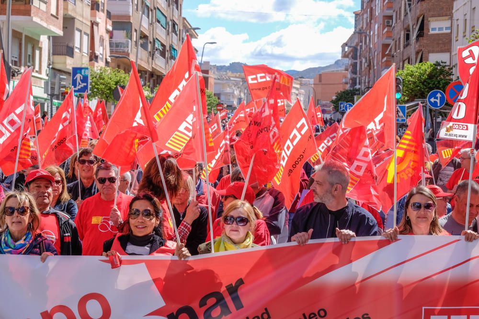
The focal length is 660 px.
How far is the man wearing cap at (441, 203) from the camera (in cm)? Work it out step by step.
Edge pixels: (429, 184), (442, 216)
Actual span ≈ 35.6 cm
Span in pixels = √((442 - 429)² + (216 - 184)²) = 35 px
Distance = focal length × actual span / span in pixels = 660 × 35.6 / 35 = 671.3 cm
